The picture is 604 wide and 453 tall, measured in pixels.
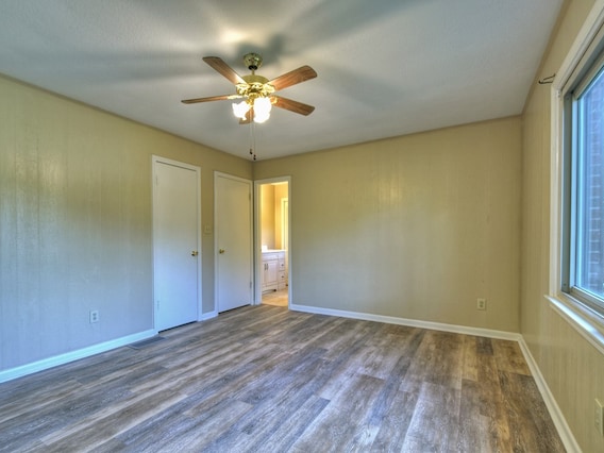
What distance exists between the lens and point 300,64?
7.43 feet

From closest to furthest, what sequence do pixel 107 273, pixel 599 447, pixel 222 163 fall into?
pixel 599 447 → pixel 107 273 → pixel 222 163

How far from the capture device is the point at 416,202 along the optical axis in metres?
3.88

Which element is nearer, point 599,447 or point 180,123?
point 599,447

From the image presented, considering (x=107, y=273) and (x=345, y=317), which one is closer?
(x=107, y=273)

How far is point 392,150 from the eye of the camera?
4022mm

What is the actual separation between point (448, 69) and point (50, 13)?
107 inches

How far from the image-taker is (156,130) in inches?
140

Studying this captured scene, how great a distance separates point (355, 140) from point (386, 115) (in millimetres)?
886

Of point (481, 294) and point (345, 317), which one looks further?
point (345, 317)

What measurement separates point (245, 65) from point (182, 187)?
2.11 metres

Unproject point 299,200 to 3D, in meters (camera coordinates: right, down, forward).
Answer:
(-0.05, -0.42, 4.77)

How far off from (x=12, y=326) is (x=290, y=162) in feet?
12.6

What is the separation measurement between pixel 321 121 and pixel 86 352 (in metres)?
3.44

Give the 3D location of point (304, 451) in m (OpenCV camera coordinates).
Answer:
(0.01, 1.22, 1.62)

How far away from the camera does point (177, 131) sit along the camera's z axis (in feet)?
11.9

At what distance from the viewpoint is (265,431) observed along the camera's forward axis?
178 centimetres

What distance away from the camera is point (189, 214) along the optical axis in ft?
13.1

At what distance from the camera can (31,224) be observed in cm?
249

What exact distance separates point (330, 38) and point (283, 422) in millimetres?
2503

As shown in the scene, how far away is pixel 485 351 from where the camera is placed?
3.06 meters

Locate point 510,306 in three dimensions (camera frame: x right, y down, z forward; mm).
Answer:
(2300, 886, 3402)

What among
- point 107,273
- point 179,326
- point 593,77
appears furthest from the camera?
point 179,326
